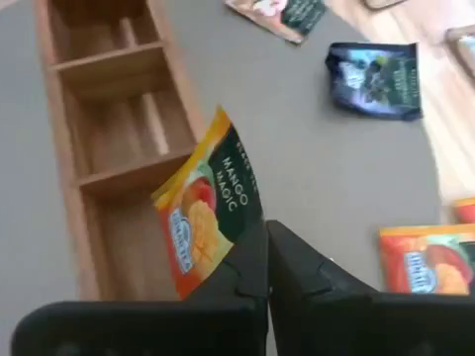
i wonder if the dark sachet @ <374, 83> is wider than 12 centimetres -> no
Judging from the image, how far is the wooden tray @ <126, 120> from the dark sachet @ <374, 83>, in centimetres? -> 19 centimetres
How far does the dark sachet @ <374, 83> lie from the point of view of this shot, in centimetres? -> 25 centimetres
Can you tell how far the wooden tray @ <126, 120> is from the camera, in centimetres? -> 22 centimetres
